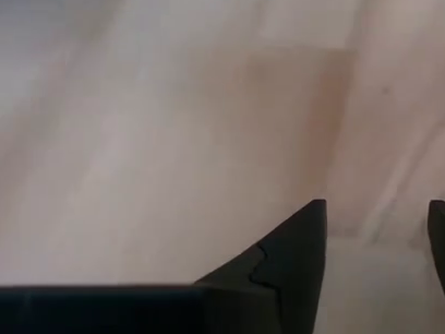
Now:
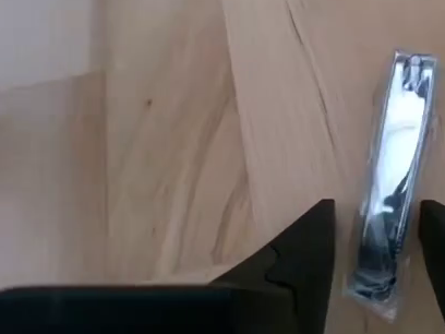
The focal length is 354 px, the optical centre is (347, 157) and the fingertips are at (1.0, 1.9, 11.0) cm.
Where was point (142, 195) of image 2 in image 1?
[361, 166]
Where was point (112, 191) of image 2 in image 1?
[337, 153]
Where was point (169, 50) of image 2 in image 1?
[414, 55]
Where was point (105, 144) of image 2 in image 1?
[341, 111]
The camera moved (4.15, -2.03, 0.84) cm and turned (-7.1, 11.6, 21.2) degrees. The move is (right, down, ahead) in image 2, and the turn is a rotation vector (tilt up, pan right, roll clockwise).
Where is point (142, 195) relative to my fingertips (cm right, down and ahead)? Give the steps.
Same point in image 1: (361, 166)
Lens distortion: small
With the camera's turn undone = (361, 166) rotated by (7.1, -11.6, -21.2) degrees = (284, 130)
Parallax in x = 284 - 142 = 142 px
Pixels from centre = 284 - 347 = -63 px
Depth = (focal length · move right - pixels from centre · move ahead) / parallax = (354 · 4.15 - (-63) · 0.84) / 142 = (1469.1 - (-52.92)) / 142 = 1522.02 / 142 = 10.7 cm
Right of the camera = (x - centre x) · depth / focal length = (142 - 347) · 10.7 / 354 = -6.2 cm
Down from the camera = (y - centre y) · depth / focal length = (195 - 157) · 10.7 / 354 = 1.1 cm
Offset = (right, down, depth) - fingertips = (-6.2, 1.1, 10.7) - (1.0, 1.9, 11.0) = (-7.2, -0.8, -0.3) cm
Between the fingers? no
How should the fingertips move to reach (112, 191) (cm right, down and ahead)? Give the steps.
Same point in image 1: (337, 153)
Lens distortion: small
With the camera's turn undone = (337, 153) rotated by (7.1, -11.6, -21.2) degrees = (256, 127)
Parallax in x = 256 - 112 = 144 px
Pixels from centre = 256 - 347 = -91 px
Depth = (focal length · move right - pixels from centre · move ahead) / parallax = (354 · 4.15 - (-91) · 0.84) / 144 = (1469.1 - (-76.44)) / 144 = 1545.54 / 144 = 10.7 cm
Right of the camera = (x - centre x) · depth / focal length = (112 - 347) · 10.7 / 354 = -7.1 cm
Down from the camera = (y - centre y) · depth / focal length = (191 - 157) · 10.7 / 354 = 1.0 cm
Offset = (right, down, depth) - fingertips = (-7.1, 1.0, 10.7) - (1.0, 1.9, 11.0) = (-8.1, -0.9, -0.3) cm
Between the fingers? no
